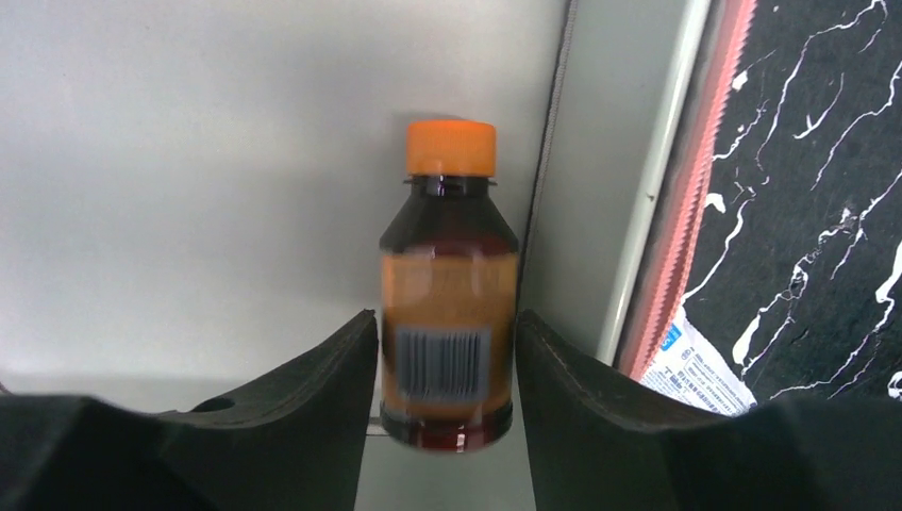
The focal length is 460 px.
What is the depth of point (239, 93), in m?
0.151
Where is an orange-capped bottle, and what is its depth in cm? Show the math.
Position in the image: (449, 240)
Edges: (448, 120), (448, 449)
Span in the image = 449 - 120 = 329 px
True span ~ 9.2 cm
Distance from the camera = focal length * true span / span in the image = 460 * 9.2 / 329 = 12.9 cm
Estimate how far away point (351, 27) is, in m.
0.147
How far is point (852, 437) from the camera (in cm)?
3.2
